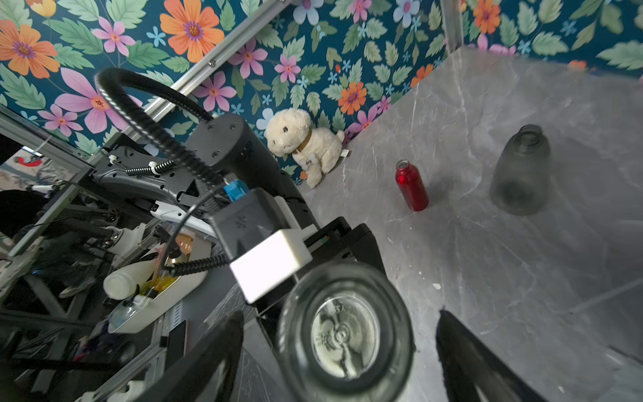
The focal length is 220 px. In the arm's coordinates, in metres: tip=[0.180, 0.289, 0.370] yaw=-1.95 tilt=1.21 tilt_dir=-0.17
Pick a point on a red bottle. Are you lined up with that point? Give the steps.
Red bottle: at (407, 175)
Where the gripper would land if it went straight down: (448, 378)
Error right in the image ~ 0.026 m (measured parallel to the ground, though from here the point appears left of the landing spot)
Error up in the image ~ 0.281 m
Image right, in the arm's axes = (cos(yaw), sin(yaw)) = (cos(-1.95), sin(-1.95)) = (-0.370, -0.929)
Image up, in the arm's axes = (-sin(yaw), cos(yaw)) = (0.929, -0.370)
Move = error right * image right + error up * image up = 0.026 * (-0.370, -0.929) + 0.281 * (0.929, -0.370) = (0.251, -0.128) m
New position = tip + move = (0.180, 0.289) + (0.251, -0.128) = (0.431, 0.161) m
Distance to move = sqrt(0.251**2 + (-0.128)**2) = 0.282 m
Lined up (within 0.02 m)? 0.282 >= 0.02, so no
